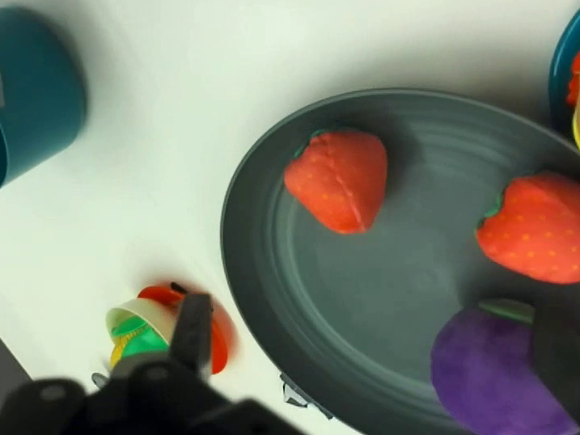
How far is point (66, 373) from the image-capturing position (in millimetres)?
679

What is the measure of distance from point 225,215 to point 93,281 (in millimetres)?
241

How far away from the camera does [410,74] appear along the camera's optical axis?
31.2 centimetres

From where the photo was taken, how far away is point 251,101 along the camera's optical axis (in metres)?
0.363

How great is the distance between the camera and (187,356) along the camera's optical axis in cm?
12.3

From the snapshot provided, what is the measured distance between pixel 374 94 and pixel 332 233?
11.5cm

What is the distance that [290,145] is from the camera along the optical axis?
33.7 centimetres

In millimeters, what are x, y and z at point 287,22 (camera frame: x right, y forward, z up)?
(-2, 326, 106)

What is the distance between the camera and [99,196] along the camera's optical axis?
0.477 meters

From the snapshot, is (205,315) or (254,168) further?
(254,168)

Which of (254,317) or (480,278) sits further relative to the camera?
(254,317)

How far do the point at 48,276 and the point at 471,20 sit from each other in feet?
1.531

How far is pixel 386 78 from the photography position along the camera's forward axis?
319 millimetres

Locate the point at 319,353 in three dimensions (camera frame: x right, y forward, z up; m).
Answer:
(0.021, 0.425, -0.098)

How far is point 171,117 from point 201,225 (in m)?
0.086

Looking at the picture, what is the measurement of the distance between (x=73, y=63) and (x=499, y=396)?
1.118 ft

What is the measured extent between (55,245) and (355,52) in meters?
0.360

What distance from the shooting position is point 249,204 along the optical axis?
0.370 m

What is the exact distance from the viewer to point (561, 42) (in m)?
0.262

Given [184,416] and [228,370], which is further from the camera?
[228,370]

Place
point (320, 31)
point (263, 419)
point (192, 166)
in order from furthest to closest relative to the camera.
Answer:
1. point (192, 166)
2. point (320, 31)
3. point (263, 419)

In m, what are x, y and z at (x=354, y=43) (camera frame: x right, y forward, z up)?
(0.033, 0.316, 0.091)

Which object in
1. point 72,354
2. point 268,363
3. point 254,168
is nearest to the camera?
point 254,168
